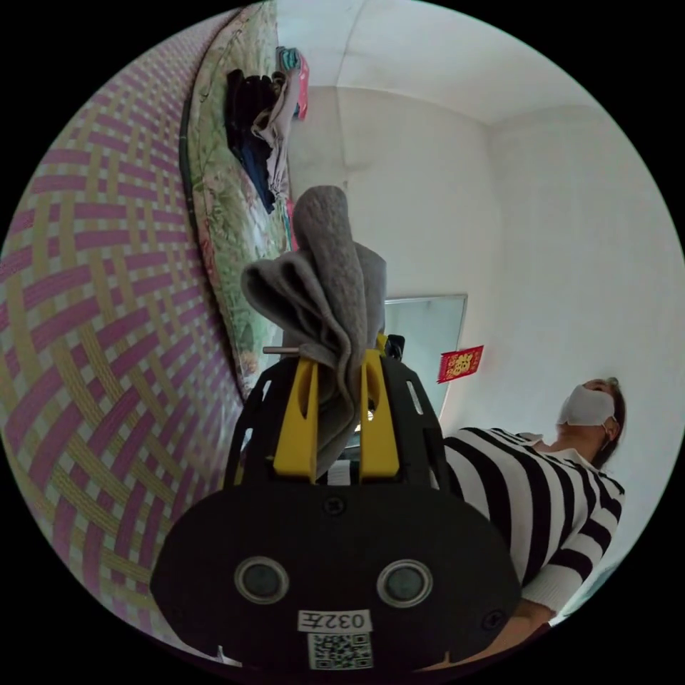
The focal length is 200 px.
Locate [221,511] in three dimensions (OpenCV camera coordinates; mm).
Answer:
(-35, 47, 40)

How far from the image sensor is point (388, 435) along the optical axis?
7.3cm

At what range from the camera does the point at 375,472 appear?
6.1cm

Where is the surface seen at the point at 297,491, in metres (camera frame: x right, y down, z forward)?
(-0.013, 0.041, 0.049)

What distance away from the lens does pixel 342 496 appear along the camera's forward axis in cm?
4.8

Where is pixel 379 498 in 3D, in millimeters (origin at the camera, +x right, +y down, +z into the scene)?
(10, 42, 47)

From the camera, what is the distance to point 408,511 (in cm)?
4.4

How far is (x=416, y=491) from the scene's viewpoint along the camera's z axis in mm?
49

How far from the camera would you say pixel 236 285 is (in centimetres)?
30.3

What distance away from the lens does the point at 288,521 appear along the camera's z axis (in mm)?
41

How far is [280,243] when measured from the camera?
31.26 inches

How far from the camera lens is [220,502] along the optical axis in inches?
1.66

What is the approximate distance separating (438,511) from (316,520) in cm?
3.5
